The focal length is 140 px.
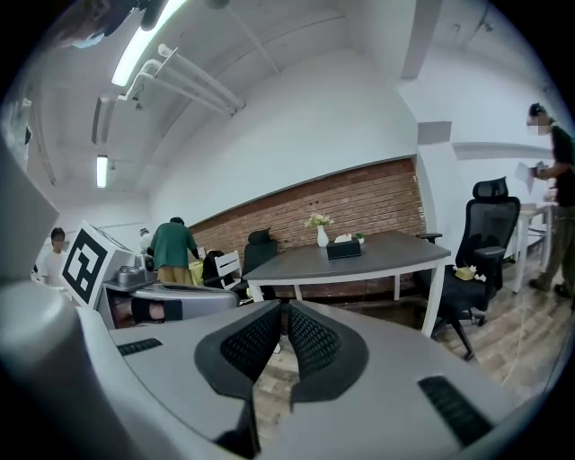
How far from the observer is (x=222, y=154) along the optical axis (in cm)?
163.7

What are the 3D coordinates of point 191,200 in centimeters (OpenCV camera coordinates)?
(-160.0, -53.8, 199.2)

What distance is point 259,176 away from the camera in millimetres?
1465

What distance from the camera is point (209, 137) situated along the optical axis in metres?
1.70

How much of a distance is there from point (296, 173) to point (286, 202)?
353mm

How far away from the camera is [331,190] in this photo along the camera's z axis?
52.11 inches

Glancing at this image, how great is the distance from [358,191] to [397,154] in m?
0.51

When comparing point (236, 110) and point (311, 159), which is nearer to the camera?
point (311, 159)

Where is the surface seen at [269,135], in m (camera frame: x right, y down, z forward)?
(-0.188, -1.116, 1.350)

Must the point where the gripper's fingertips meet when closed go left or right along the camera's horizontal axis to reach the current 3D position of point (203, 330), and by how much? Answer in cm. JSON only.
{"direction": "left", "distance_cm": 3.7}

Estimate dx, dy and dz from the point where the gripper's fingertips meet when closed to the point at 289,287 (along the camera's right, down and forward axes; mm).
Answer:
(50, 638, 1536)

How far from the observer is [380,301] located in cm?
119.9

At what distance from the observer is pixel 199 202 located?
191.8cm

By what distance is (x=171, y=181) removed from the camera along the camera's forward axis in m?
2.25

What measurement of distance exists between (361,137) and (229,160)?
61.85 inches

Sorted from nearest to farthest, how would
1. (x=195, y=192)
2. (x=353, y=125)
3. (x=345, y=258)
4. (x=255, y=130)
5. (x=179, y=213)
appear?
(x=345, y=258)
(x=353, y=125)
(x=255, y=130)
(x=195, y=192)
(x=179, y=213)

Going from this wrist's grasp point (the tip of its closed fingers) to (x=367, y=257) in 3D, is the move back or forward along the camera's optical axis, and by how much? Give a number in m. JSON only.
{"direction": "forward", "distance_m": 0.588}

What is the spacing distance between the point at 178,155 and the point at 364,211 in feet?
11.01

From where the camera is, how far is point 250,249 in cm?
155.4

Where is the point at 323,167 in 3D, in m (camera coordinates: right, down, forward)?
(0.359, -0.622, 1.197)

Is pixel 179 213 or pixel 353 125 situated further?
pixel 179 213

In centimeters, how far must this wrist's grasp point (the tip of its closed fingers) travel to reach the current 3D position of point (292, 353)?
123.9

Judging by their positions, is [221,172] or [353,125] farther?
[221,172]

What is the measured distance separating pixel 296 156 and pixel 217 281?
152.6 cm

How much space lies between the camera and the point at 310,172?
1252mm

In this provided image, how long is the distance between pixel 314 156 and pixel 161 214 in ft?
11.79

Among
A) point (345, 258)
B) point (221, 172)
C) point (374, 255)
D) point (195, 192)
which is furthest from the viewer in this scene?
point (195, 192)
